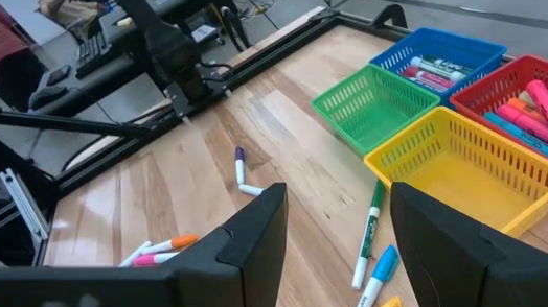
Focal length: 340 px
Input: Without moving the green marker at pixel <375, 205>, would the gripper need to be moved left to get in line with it?
[1] Yes
[2] No
Output: [2]
Input: Along the horizontal axis, is the blue marker at pixel <499, 122> left of the end effector?
[1] Yes
[2] No
Output: [2]
Input: To get the blue marker at pixel <499, 122> onto the green marker at pixel <375, 205>, is the required image direction down or up?
[1] down
[2] up
Output: [1]
